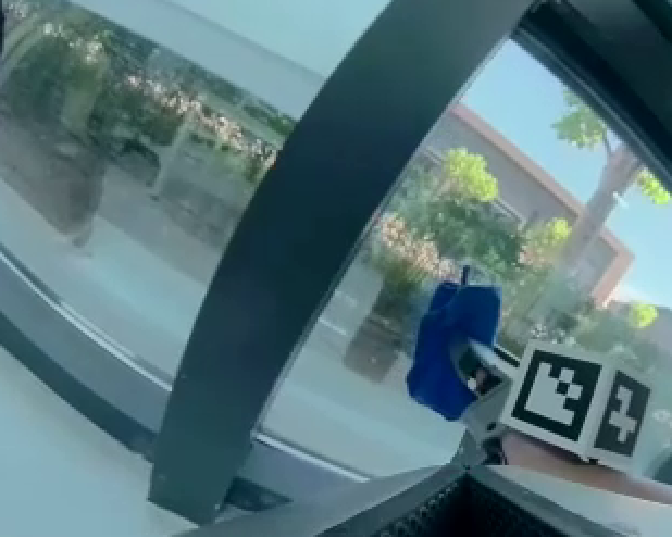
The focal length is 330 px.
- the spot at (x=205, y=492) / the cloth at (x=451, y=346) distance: 285mm
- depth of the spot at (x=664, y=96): 199mm
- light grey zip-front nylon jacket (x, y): not in view
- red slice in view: no
